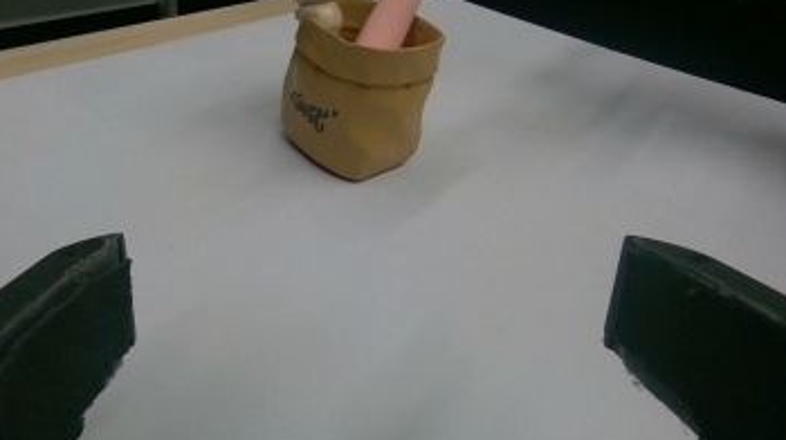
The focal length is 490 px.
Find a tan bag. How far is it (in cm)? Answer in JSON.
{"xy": [355, 88], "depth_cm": 24.0}
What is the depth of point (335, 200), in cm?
26.3
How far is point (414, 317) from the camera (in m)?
0.208
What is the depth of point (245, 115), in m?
0.321
